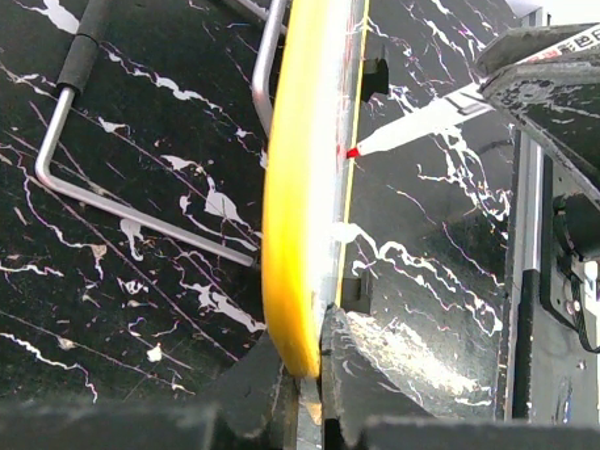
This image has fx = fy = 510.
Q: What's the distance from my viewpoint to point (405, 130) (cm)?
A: 17.4 centimetres
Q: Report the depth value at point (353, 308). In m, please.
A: 0.288 metres
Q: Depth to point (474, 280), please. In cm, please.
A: 38.8 centimetres
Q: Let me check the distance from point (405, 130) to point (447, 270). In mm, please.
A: 215 millimetres
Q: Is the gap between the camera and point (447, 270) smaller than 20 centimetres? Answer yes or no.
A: no
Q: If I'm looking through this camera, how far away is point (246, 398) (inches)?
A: 3.4 inches
